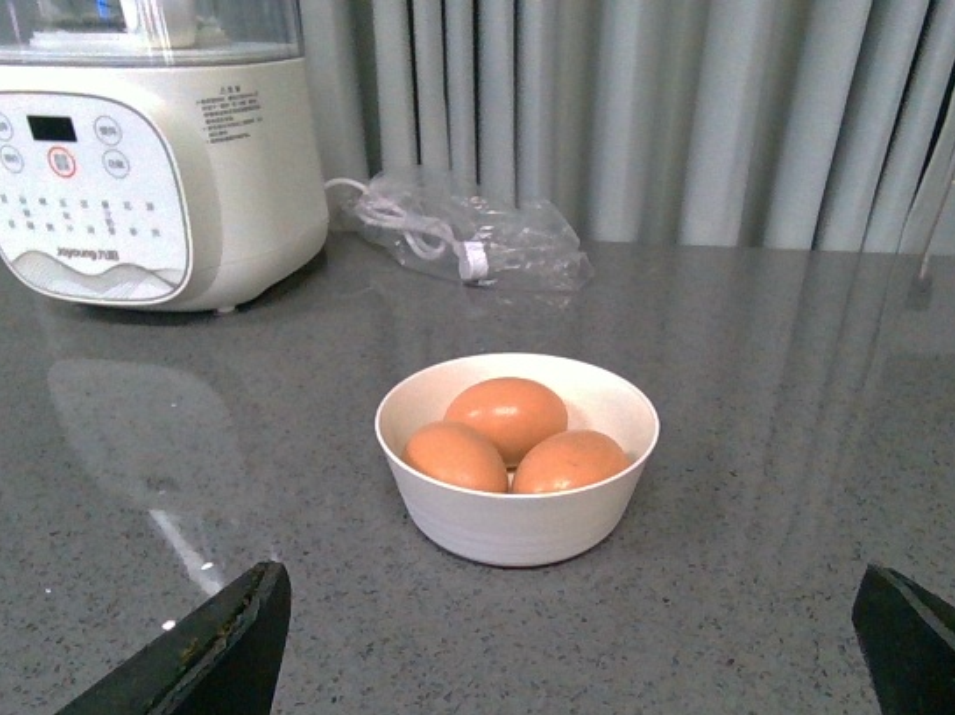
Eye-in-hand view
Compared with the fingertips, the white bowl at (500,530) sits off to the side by 0.4 inches left.
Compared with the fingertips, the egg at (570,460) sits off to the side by 0.7 inches right.
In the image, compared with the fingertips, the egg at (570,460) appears higher.
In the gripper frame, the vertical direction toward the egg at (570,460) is down.
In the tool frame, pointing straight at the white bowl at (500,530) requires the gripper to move down.
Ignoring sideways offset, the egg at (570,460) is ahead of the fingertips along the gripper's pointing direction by 6.0 inches.
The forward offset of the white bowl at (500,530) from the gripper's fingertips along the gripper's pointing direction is 5.2 inches.
